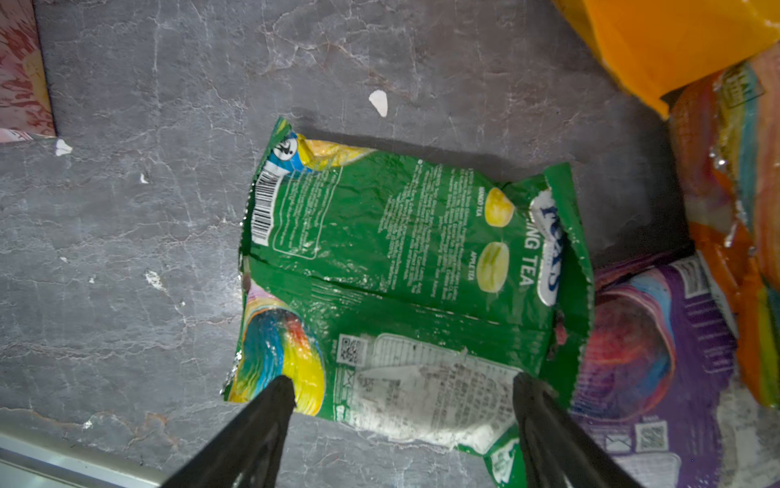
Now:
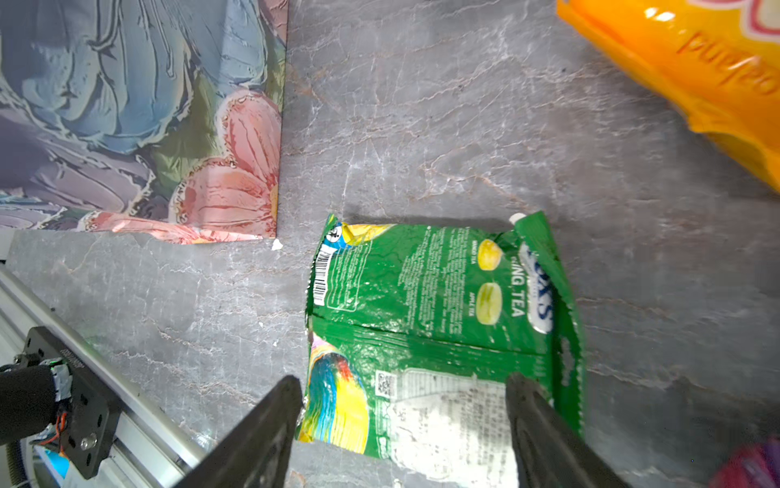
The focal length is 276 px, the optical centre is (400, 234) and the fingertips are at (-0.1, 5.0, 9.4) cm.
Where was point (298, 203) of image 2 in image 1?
[84, 83]
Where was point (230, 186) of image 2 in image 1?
out of view
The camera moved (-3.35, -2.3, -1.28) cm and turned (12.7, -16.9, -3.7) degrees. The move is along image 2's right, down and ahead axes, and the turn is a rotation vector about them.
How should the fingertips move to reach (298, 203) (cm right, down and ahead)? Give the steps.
Same point in image 1: (84, 83)
Lens distortion: small
With the camera's turn undone = (84, 83) rotated by (-12.7, 16.9, 3.7) degrees = (248, 166)
Parallax in x = 248 - 298 = -50 px
Pixels from centre = 248 - 400 = -152 px
Depth = (focal length × move right - pixels from centre × move ahead) / parallax = (276 × (-3.35) - (-152) × (-1.28)) / (-50) = (-924.6 - 194.56) / (-50) = -1119.16 / (-50) = 22.4 cm
Right of the camera ≈ -8.3 cm
Down from the camera ≈ -2.3 cm
Offset = (right, down, depth) - fingertips = (-8.3, -2.3, 22.4) - (-0.1, 5.0, 9.4) = (-8.2, -7.3, 13.0) cm
Between the fingers? no
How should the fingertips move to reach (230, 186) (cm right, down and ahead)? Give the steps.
Same point in image 1: out of view, so can't triangulate
Estimated depth ≈ 18.4 cm
Right of the camera ≈ -11.4 cm
Down from the camera ≈ -3.0 cm
Offset = (right, down, depth) - fingertips = (-11.4, -3.0, 18.4) - (-0.1, 5.0, 9.4) = (-11.3, -8.0, 9.0) cm
Between the fingers? no
